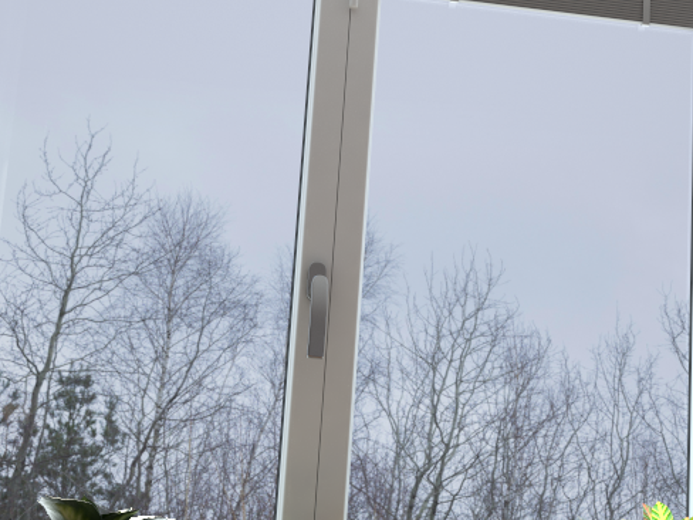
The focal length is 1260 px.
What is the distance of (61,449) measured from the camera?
85.4 inches

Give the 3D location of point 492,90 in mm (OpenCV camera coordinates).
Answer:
(278, -323, 2461)

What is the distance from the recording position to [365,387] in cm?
228

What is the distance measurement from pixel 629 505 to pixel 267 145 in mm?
940

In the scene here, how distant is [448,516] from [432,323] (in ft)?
1.16

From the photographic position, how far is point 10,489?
84.2 inches

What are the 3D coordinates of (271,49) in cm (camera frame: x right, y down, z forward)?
(-14, -40, 242)

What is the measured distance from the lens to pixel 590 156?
2.46 meters

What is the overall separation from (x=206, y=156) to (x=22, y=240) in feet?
1.21

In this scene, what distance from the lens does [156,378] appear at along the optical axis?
7.31 ft

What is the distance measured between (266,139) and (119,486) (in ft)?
2.28

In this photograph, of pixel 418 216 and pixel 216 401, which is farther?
pixel 418 216

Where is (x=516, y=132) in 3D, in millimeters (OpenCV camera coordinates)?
(323, -241, 2446)

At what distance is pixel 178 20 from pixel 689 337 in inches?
44.6

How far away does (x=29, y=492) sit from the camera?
2142 millimetres

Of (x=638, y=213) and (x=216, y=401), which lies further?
(x=638, y=213)

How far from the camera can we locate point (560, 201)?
2.42 meters

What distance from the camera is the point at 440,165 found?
241cm

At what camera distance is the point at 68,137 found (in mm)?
2315

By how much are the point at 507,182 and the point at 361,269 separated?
0.34 metres

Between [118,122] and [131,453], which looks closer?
[131,453]
